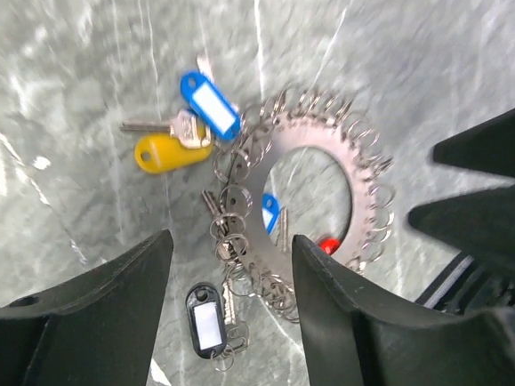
Operator: Would the gripper have to move left or right to meet the blue key @ <201, 93>? Reply in plain English.
Robot: With the gripper as reference, the blue key @ <201, 93> sits to the left.
Operator: What's the forward offset of the blue key @ <201, 93> from the fingertips along the tool axis? Reply in plain English.
Robot: The along-axis distance from the fingertips to the blue key @ <201, 93> works out to 103 millimetres.
